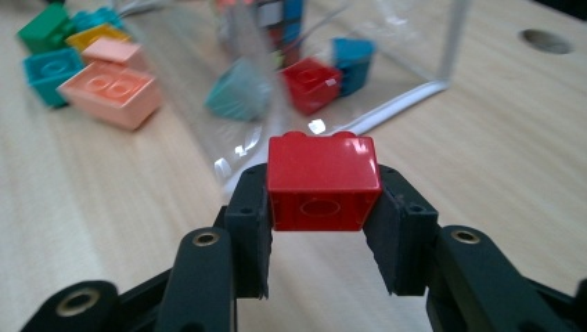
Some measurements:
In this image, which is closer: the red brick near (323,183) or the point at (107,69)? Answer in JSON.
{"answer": "red brick near (323,183)"}
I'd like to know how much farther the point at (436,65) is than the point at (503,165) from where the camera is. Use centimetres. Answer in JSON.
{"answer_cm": 6.8}
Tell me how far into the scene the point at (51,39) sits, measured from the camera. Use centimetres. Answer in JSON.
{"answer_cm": 20.9}
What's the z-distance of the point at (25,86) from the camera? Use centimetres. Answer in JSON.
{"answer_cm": 21.9}
